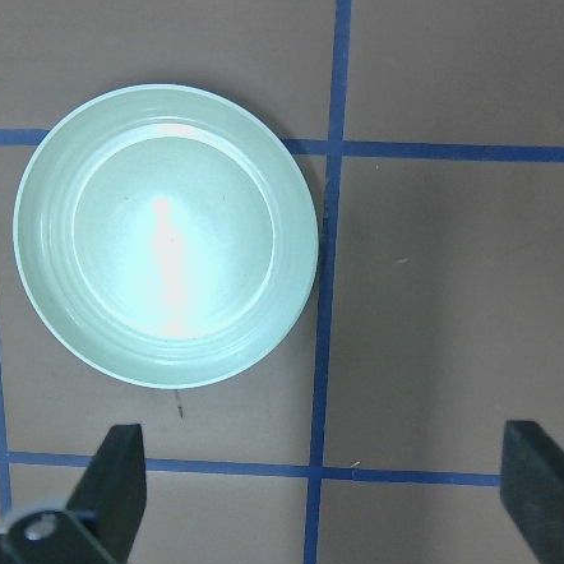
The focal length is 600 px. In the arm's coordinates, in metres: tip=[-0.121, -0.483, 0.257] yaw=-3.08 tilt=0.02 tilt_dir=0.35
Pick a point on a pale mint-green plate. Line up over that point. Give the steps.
Pale mint-green plate: at (165, 225)
Spot straight below the gripper: (311, 277)
Gap right in the picture ≈ -0.098 m
Gap up in the picture ≈ 0.032 m
Picture right, in the arm's axes = (cos(yaw), sin(yaw)) = (cos(-3.08), sin(-3.08)) = (-0.998, -0.062)
Picture up, in the arm's axes = (-sin(yaw), cos(yaw)) = (0.062, -0.998)
Move = gap right × picture right + gap up × picture up = -0.098 × (-0.998, -0.062) + 0.032 × (0.062, -0.998) = (0.100, -0.026) m
Goal = tip + move = (-0.121, -0.483) + (0.100, -0.026) = (-0.021, -0.509) m
Length of the move = √(0.100² + (-0.026)²) = 0.103 m
Already lined up (within 0.02 m)? 0.103 ≥ 0.02, so no
